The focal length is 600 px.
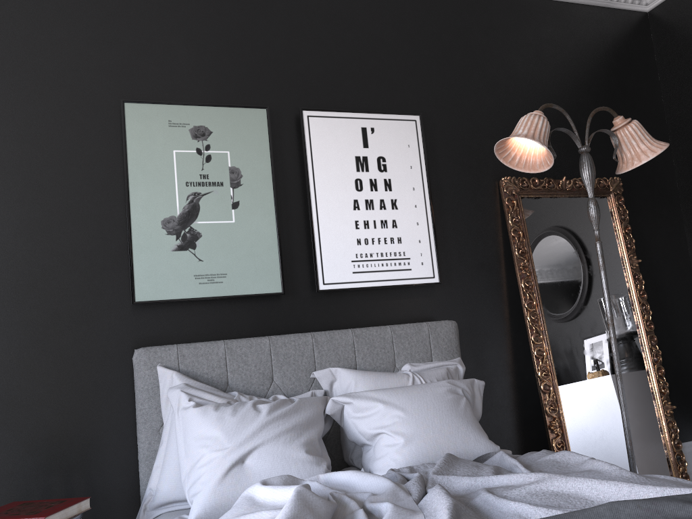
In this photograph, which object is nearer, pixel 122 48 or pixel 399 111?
pixel 122 48

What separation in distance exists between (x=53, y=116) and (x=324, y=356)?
6.09ft

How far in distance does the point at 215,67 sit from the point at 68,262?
4.42ft

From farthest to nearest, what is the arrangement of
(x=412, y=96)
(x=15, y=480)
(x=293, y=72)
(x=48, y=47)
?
(x=412, y=96), (x=293, y=72), (x=48, y=47), (x=15, y=480)

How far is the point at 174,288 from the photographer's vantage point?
121 inches

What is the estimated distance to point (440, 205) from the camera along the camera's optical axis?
3.75 meters

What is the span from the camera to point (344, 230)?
345 centimetres

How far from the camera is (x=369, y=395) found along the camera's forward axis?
281 centimetres

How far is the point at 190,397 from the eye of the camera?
8.78 ft

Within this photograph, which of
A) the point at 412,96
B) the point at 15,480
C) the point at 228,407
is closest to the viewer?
the point at 228,407

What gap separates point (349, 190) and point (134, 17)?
1.50 meters

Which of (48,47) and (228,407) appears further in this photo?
(48,47)

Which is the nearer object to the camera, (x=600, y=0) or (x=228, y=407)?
(x=228, y=407)

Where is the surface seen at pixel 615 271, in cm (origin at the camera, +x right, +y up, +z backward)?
(181, 0, -403)

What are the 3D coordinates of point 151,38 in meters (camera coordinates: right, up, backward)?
(-1.07, 1.28, -3.29)

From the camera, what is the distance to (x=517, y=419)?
3702 mm

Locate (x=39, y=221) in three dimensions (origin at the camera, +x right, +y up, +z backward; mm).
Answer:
(-1515, 248, -2962)

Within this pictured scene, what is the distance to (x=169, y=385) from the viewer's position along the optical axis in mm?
2815

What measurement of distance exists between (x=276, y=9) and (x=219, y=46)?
0.44m

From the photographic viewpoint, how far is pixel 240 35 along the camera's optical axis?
347cm

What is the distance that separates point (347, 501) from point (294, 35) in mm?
2768

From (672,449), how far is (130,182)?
363 cm

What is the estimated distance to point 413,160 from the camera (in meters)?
3.67
